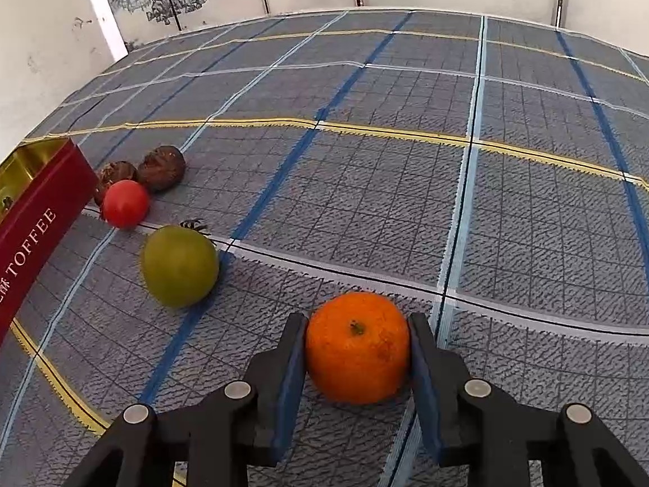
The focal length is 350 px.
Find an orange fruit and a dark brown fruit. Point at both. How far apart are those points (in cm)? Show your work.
Orange fruit: at (358, 337), depth ~ 9.9 cm
Dark brown fruit: at (161, 169), depth ~ 19.4 cm
Gap across the image ~ 14.5 cm
Depth gap = 19.4 - 9.9 = 9.5 cm
Distance = sqrt(gap across the image**2 + depth gap**2) = sqrt(14.5**2 + 9.5**2) = 17.3 cm
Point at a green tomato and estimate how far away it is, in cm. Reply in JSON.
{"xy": [180, 263], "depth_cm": 12.7}
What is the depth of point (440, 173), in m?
0.182
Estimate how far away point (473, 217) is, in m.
0.159
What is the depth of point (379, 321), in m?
0.104
